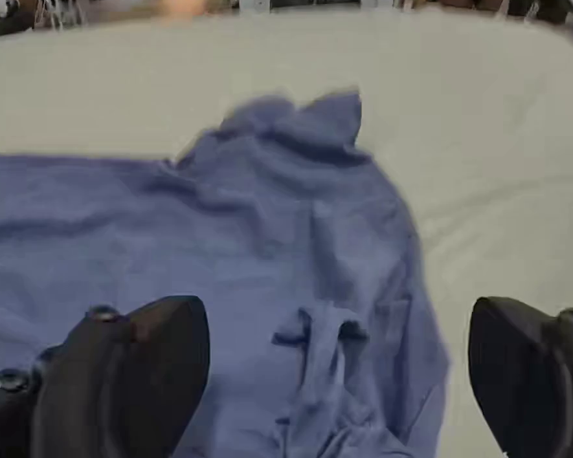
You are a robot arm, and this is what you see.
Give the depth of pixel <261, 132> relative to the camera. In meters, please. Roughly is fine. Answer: approximately 0.31m
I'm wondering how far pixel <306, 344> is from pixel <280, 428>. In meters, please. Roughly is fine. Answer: approximately 0.05m
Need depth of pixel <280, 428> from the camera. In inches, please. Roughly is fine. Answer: approximately 7in
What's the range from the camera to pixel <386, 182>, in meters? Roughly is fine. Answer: approximately 0.30m
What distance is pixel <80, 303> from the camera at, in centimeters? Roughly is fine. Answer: approximately 23cm
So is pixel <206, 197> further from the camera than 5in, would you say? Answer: yes
